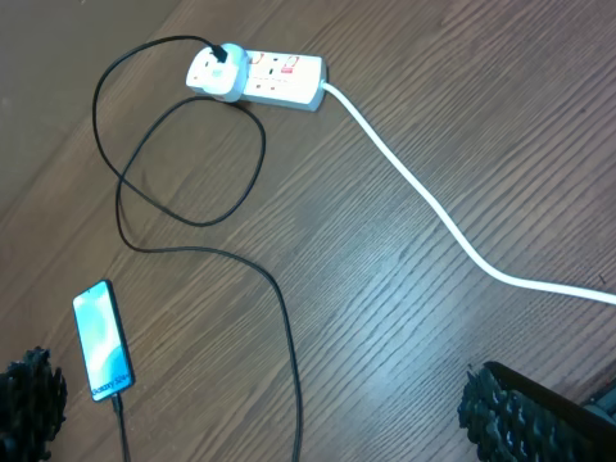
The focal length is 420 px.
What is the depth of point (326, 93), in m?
0.523
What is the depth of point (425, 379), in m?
0.413
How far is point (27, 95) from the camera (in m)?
0.640
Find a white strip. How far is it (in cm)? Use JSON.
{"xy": [552, 288], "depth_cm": 38.0}
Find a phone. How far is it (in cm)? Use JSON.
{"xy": [107, 363], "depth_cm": 57.7}
